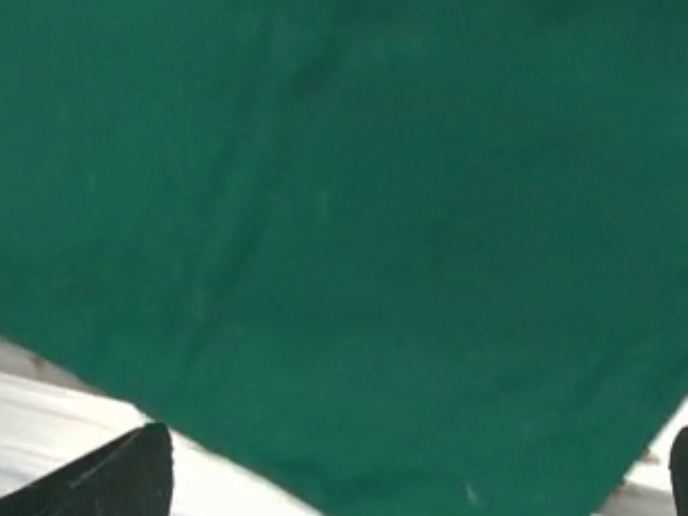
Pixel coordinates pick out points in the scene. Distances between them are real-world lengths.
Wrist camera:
How far is the point at (419, 76) away from the point at (554, 71)? Answer: ~4.2 centimetres
what is distance between the point at (551, 494) and the point at (408, 222) Answer: ~12.5 centimetres
The point at (554, 71) and the point at (346, 333): which of them is farther from the lens? Answer: the point at (346, 333)
Along the viewing direction, how far away is the point at (419, 76)? Answer: ~27.7 centimetres
If you measured from the camera, would the point at (414, 262) or the point at (326, 508) be closer? Answer: the point at (414, 262)
How far does the point at (408, 222) lie from the point of view of this shot? Answer: ~30.1 centimetres
Can you estimate how far the point at (346, 333) is from the point at (326, 508)? Answer: ~9.3 centimetres
